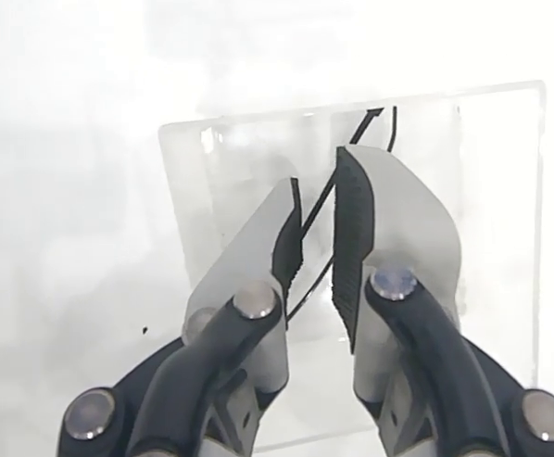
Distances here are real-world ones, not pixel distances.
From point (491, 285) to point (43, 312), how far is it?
0.162 metres

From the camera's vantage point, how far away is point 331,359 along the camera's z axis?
0.179m

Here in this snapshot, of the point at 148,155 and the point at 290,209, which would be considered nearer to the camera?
the point at 290,209

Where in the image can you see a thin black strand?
(311, 218)

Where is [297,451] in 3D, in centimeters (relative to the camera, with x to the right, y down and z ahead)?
(0.8, 9.1, 19.3)

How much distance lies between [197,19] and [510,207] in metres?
0.128

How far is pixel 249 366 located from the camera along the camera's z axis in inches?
3.25

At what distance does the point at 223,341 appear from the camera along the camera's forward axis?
8.2 cm

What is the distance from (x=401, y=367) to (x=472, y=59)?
0.354 ft

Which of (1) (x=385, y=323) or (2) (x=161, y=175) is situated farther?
(2) (x=161, y=175)

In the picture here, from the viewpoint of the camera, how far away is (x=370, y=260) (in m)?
0.094

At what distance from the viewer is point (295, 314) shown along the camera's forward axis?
17.2 centimetres

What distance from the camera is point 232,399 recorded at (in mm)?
80

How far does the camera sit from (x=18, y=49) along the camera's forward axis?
0.135 metres

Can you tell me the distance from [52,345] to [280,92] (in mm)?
118

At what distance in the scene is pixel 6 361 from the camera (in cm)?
17.3

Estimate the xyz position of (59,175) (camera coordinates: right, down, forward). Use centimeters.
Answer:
(-7.1, -1.6, 15.0)

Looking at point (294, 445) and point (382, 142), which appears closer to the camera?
point (382, 142)
